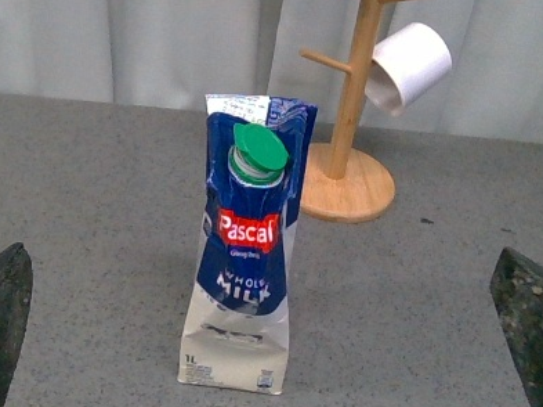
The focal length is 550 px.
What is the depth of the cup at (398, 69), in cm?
51.5
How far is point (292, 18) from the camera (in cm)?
63.1
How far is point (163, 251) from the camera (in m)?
0.507
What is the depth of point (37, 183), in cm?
58.2
